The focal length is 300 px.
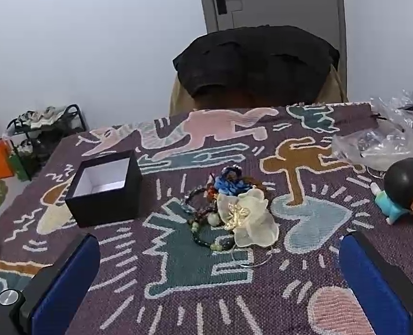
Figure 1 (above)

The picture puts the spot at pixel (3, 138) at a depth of two hundred ten centimetres.
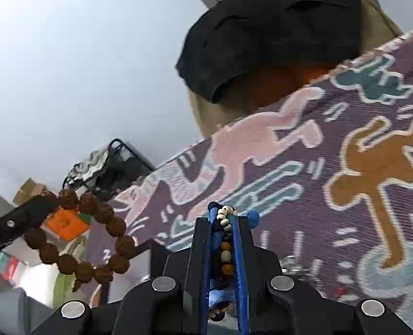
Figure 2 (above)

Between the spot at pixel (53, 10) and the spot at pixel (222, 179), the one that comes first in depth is the spot at pixel (222, 179).
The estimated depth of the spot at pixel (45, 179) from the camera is two hundred thirty-four centimetres.
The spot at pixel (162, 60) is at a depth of one hundred sixty-six centimetres.
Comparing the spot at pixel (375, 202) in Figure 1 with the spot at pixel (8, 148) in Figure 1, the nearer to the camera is the spot at pixel (375, 202) in Figure 1.
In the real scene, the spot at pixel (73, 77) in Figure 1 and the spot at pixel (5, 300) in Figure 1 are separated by two hundred fourteen centimetres, point to point.
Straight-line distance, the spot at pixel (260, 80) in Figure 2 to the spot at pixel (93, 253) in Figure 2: fifty-four centimetres.
